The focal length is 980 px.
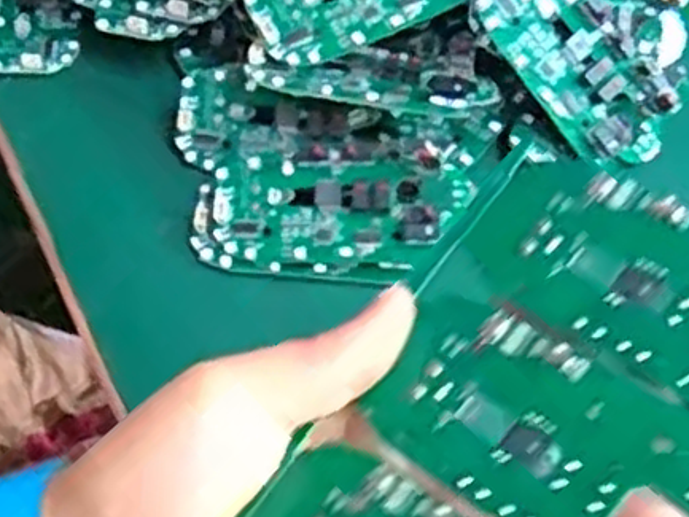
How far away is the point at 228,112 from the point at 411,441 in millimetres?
199

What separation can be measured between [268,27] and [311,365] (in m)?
0.19

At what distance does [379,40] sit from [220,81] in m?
0.07

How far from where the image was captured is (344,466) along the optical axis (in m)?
0.24

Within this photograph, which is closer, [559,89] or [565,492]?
[565,492]

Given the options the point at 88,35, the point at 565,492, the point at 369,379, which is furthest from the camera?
the point at 88,35

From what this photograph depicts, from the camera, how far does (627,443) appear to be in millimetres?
224

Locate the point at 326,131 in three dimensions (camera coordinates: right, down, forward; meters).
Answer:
(-0.007, -0.052, 0.397)

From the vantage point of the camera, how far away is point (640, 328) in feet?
0.78

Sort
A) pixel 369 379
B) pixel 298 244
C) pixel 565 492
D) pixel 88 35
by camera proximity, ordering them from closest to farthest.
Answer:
pixel 565 492 → pixel 369 379 → pixel 298 244 → pixel 88 35

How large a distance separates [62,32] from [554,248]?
0.898ft

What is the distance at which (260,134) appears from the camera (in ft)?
1.31

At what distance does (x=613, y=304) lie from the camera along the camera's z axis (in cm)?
24.3

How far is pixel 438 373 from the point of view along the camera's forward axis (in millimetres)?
247

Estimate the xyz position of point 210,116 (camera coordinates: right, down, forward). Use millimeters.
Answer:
(-55, -58, 398)

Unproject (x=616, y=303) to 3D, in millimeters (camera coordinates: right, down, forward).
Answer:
(66, 11, 243)

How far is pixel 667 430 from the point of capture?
0.22m

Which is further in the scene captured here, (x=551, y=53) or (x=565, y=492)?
(x=551, y=53)

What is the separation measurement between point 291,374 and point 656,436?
8.4 cm

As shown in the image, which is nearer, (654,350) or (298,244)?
(654,350)

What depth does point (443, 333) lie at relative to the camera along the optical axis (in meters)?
0.25

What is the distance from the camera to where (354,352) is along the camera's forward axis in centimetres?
24.2
